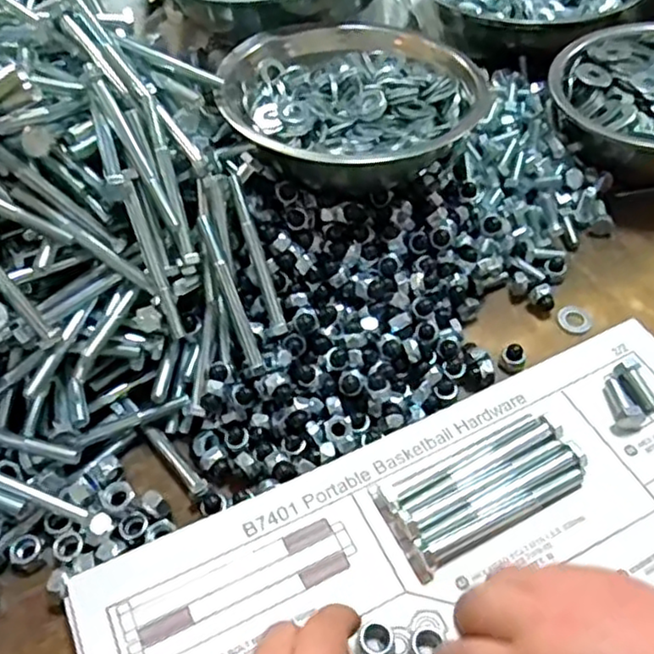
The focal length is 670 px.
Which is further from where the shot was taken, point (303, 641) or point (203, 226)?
point (203, 226)

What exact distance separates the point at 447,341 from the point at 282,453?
133 millimetres

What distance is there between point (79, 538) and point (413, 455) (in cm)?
19.9

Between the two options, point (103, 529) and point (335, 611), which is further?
point (103, 529)

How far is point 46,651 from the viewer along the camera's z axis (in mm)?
357

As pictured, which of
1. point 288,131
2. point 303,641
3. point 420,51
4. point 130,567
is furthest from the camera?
point 420,51

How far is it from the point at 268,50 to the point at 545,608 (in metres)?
0.405

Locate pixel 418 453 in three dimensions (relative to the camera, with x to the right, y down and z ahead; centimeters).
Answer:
(5.4, 7.5, 39.8)

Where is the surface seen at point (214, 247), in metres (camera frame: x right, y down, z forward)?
(-0.071, -0.050, 0.424)

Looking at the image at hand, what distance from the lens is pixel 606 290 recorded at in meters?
0.491

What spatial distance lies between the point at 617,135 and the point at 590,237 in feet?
0.256

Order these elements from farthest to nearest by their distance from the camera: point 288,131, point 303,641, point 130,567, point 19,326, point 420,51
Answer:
point 420,51
point 288,131
point 19,326
point 130,567
point 303,641

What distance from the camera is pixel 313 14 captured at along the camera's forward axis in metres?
0.559

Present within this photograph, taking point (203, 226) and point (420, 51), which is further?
point (420, 51)

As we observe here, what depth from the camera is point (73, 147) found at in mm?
402

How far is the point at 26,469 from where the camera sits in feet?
1.337

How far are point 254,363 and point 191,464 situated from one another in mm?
74

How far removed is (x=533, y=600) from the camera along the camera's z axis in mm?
274

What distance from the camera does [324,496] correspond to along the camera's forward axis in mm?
384

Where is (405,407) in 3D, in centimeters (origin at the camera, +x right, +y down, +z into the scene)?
(4.9, 5.1, 42.4)

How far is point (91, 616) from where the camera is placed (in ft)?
1.129

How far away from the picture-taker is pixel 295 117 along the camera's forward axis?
460 mm

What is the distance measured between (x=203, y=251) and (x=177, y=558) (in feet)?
0.607
